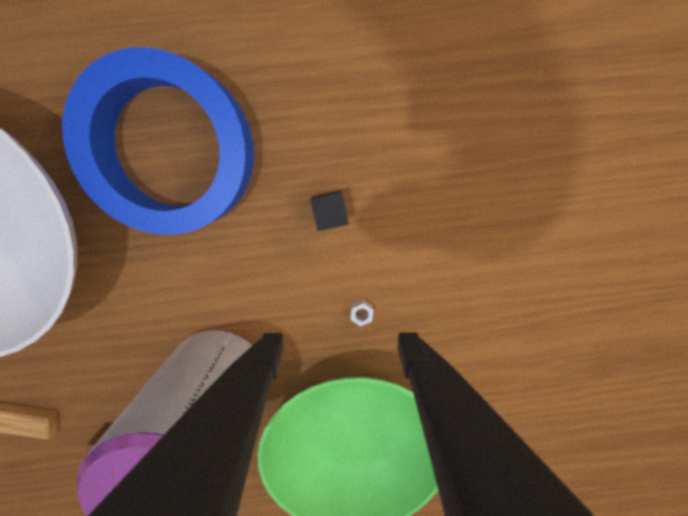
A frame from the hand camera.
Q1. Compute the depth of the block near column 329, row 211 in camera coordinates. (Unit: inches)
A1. 8.6

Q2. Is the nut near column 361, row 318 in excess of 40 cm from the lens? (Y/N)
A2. N.

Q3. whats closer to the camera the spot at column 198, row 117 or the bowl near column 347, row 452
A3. spot at column 198, row 117

